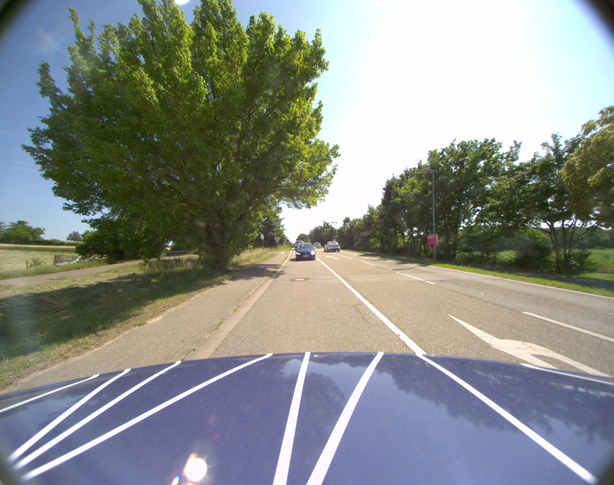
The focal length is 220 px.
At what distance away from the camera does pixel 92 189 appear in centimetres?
905

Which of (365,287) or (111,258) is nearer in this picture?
(365,287)

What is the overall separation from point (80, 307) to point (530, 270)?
79.1 ft

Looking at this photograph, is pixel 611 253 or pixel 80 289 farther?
pixel 611 253

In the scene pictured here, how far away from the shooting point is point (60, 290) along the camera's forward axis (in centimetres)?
1391

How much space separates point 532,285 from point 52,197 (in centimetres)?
1802

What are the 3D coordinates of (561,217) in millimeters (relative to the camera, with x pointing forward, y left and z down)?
(10589, -12438, -1315)

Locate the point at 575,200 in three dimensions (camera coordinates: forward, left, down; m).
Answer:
(9.92, -12.28, -2.04)

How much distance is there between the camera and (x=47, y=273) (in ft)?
67.2

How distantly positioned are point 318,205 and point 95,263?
85.9ft

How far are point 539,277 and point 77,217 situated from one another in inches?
882

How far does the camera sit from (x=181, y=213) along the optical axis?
9788 mm

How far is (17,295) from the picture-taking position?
43.1 ft

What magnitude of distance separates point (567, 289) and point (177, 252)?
46.7 metres

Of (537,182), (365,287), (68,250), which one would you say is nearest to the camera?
(365,287)

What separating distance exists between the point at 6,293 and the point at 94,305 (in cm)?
970

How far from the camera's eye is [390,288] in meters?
7.61

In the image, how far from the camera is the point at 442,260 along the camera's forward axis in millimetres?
20585

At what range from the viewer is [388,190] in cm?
2709

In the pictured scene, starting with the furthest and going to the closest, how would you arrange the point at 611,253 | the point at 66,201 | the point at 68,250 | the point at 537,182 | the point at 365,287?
the point at 68,250, the point at 611,253, the point at 537,182, the point at 66,201, the point at 365,287

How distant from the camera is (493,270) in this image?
13971mm

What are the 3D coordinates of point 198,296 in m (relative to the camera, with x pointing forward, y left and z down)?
(6.71, 3.43, 1.60)

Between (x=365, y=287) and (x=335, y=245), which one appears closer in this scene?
(x=365, y=287)
